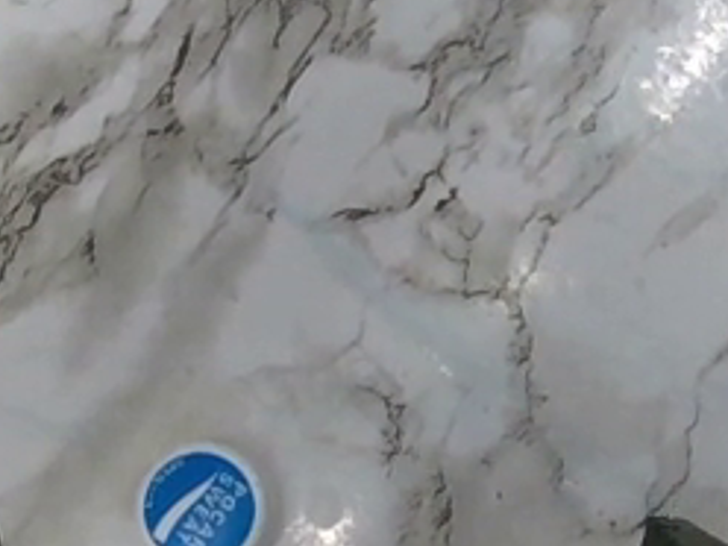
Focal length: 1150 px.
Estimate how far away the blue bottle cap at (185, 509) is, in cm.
25.6
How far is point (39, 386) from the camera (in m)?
0.271
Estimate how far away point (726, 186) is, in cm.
26.2
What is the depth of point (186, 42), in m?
0.279
